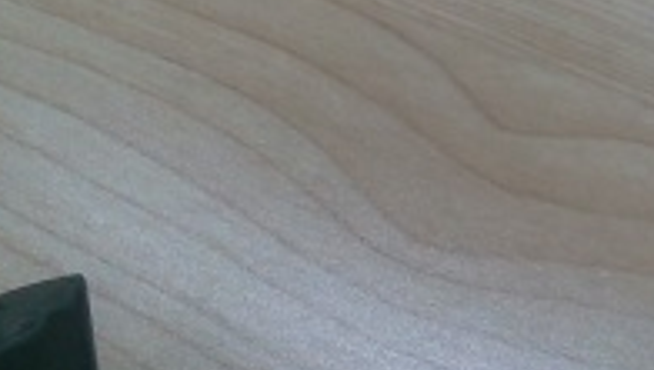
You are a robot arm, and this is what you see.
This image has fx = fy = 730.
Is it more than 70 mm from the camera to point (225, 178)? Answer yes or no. Yes.
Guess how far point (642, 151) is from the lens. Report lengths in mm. 114 mm.
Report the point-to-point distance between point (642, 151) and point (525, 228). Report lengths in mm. 25 mm.
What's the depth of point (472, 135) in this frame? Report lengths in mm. 118 mm.
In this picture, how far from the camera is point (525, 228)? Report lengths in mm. 109 mm.
